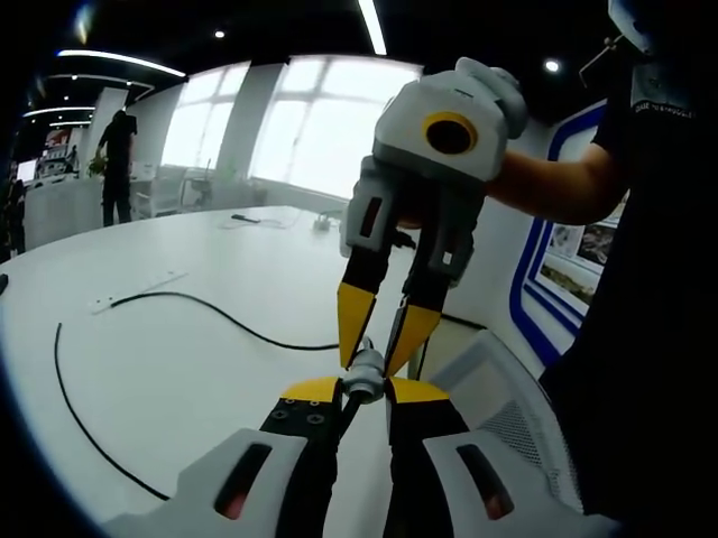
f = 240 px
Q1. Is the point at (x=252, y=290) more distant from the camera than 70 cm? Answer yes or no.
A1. no

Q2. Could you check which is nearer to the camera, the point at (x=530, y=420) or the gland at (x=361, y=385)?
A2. the gland at (x=361, y=385)

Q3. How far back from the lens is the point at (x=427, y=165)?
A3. roughly 13.1 cm

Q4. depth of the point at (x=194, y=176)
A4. roughly 256.9 cm

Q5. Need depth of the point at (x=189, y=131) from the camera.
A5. roughly 277.8 cm

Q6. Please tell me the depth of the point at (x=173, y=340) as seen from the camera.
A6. roughly 29.9 cm

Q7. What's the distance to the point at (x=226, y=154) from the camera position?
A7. roughly 273.8 cm

